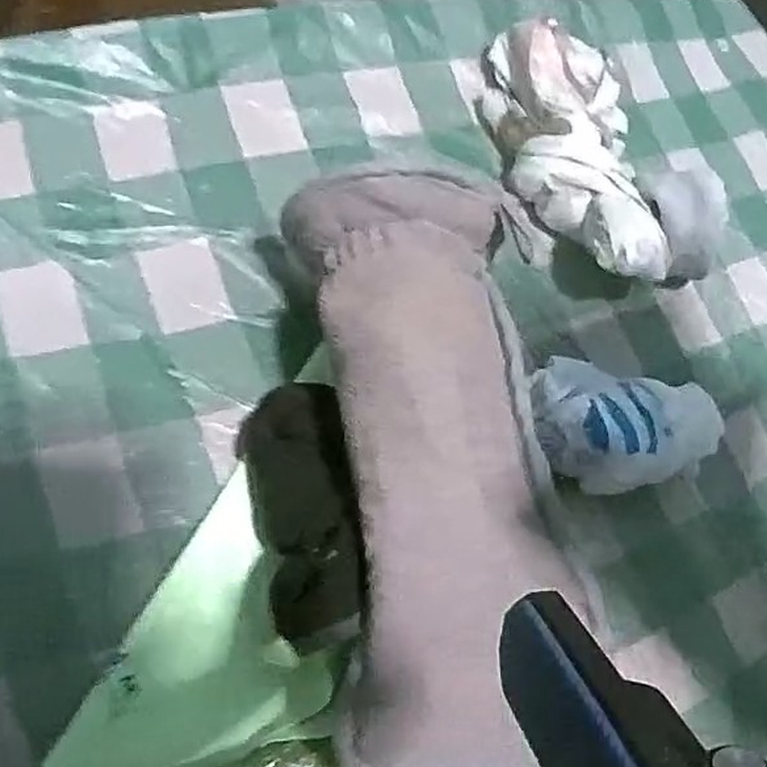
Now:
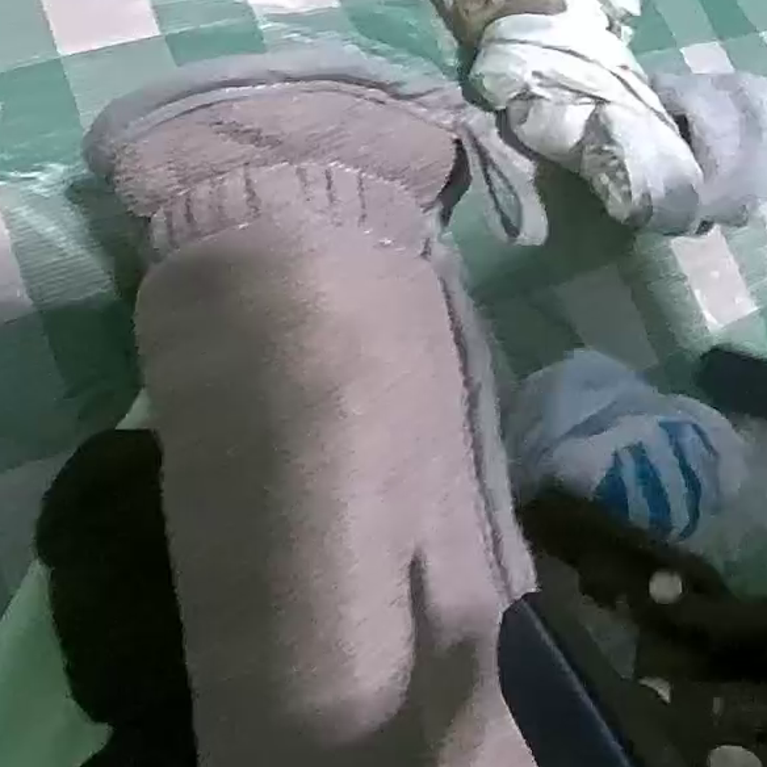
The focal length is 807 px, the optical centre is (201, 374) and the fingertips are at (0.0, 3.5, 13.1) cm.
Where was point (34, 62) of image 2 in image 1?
[228, 160]
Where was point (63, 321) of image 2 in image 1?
[253, 323]
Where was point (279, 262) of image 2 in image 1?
[402, 279]
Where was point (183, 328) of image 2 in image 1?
[348, 307]
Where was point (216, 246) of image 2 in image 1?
[366, 267]
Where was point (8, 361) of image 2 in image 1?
[219, 345]
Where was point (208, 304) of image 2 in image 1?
[362, 293]
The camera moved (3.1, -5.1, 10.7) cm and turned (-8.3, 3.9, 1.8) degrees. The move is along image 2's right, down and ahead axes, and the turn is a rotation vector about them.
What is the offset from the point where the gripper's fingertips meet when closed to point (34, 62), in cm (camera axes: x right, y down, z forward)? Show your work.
Match in image 1: (228, 160)
Lens distortion: too large to triangulate
Depth ≈ 20.1 cm
Right of the camera ≈ -4.5 cm
Down from the camera ≈ -8.3 cm
From the fingertips = (right, down, depth) - fingertips = (-4.5, -8.3, 20.1) - (0.0, 3.5, 13.1) = (-4.5, -11.8, 7.0) cm
Between the fingers? no
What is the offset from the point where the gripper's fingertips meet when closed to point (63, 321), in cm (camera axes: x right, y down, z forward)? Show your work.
Match in image 1: (253, 323)
Lens distortion: small
Corrected for the turn = (253, 323) rotated by (8.3, -3.9, -1.8) degrees = (195, 203)
Disparity in x = 195 - 63 = 132 px
Pixels from centre = 195 - 201 = -6 px
Depth = (focal length · move right - pixels from centre · move ahead) / disparity = (807 · 3.1 - (-6) · 10.7) / 132 = (2501.7 - (-64.2)) / 132 = 2565.9 / 132 = 19.4 cm
Right of the camera = (x - centre x) · depth / focal length = (63 - 201) · 19.4 / 807 = -3.3 cm
Down from the camera = (y - centre y) · depth / focal length = (321 - 374) · 19.4 / 807 = -1.3 cm
From the fingertips = (right, down, depth) - fingertips = (-3.3, -1.3, 19.4) - (0.0, 3.5, 13.1) = (-3.3, -4.8, 6.3) cm
Between the fingers? no
